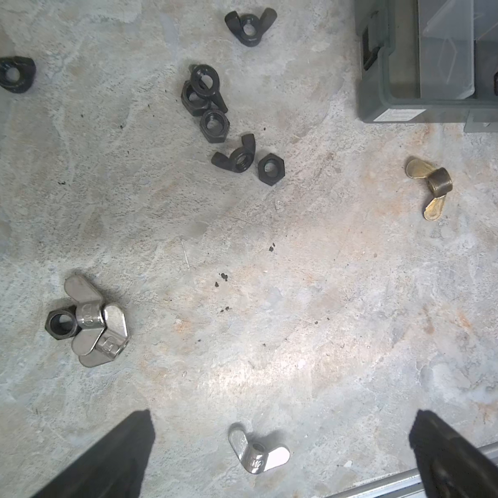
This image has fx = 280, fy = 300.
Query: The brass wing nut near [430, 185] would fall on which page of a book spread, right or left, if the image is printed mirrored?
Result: Left.
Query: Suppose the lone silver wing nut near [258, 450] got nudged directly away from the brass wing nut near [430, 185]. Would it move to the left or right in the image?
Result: Left.
